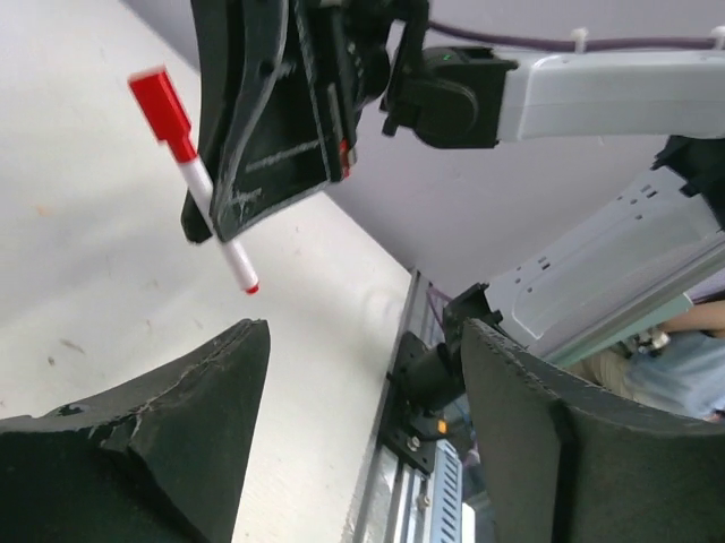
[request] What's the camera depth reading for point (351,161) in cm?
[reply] It's 24.6 centimetres away.
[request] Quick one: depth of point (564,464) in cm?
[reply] The camera is 7.0 centimetres from point (564,464).
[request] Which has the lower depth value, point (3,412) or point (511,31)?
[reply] Point (3,412) is closer.
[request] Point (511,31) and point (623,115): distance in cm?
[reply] Somewhere around 36.4 centimetres.
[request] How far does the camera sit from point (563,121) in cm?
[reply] 31.1 centimetres.
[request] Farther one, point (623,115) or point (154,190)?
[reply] I'd go with point (154,190).
